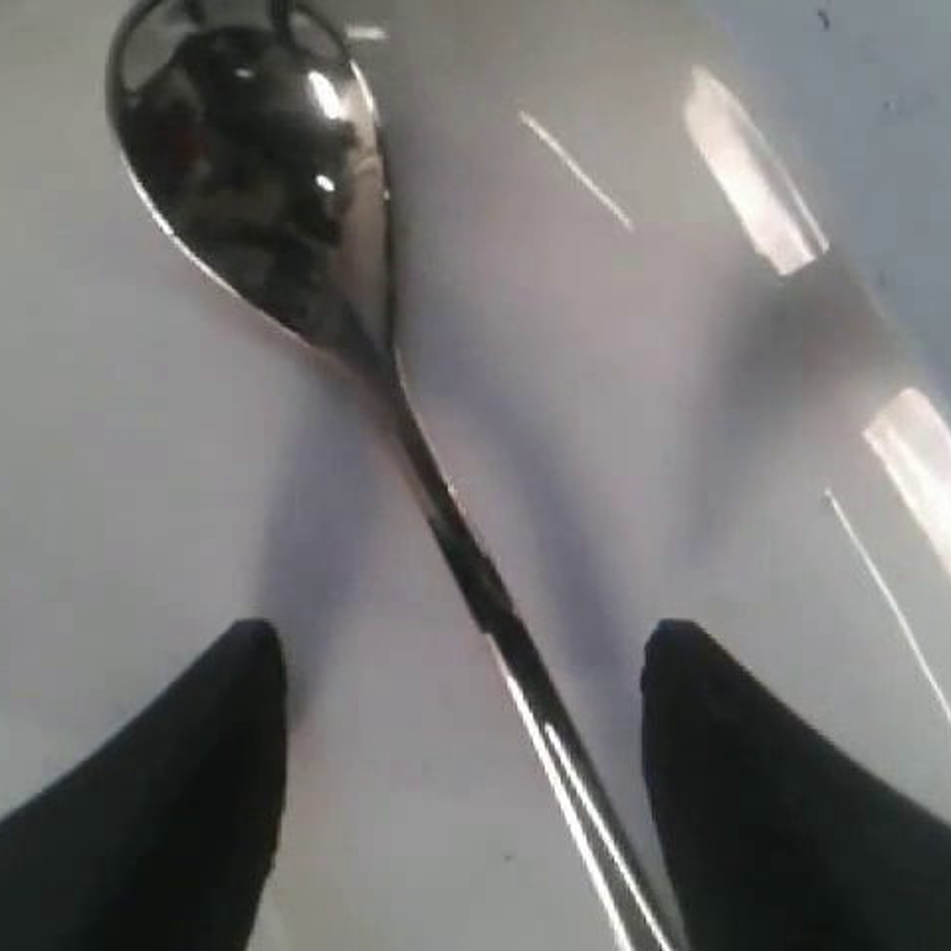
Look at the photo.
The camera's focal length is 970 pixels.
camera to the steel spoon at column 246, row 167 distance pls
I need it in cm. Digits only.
11.2
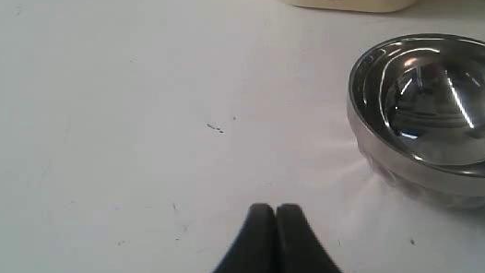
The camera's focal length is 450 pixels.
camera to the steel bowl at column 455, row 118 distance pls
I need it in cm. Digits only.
27.5
